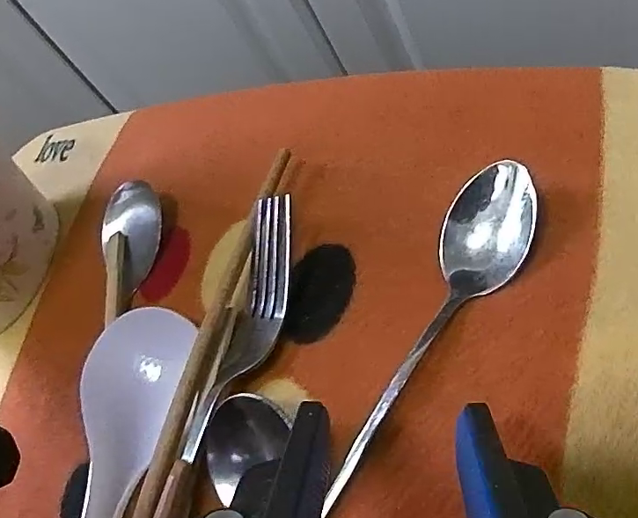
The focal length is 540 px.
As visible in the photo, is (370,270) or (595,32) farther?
(595,32)

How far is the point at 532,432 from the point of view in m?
0.13

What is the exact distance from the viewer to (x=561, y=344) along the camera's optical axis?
0.14 m

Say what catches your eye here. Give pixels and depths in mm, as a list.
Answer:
- long-handled spoon (488, 230): 157 mm

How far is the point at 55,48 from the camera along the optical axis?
744mm

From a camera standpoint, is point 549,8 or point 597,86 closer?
point 597,86

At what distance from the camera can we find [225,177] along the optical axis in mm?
241

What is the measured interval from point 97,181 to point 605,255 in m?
0.27

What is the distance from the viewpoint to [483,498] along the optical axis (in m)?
0.09

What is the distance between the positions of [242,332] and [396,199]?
0.236 ft

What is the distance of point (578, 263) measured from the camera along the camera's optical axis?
14.9cm

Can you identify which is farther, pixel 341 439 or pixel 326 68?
pixel 326 68

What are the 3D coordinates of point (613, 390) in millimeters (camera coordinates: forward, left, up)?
(126, -78, -35)

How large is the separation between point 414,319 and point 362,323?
0.057 feet

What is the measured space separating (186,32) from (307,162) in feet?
1.68

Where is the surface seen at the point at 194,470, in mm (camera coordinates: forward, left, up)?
(164, 42, -68)

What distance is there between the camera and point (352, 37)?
0.56m

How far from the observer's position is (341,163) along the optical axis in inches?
8.39
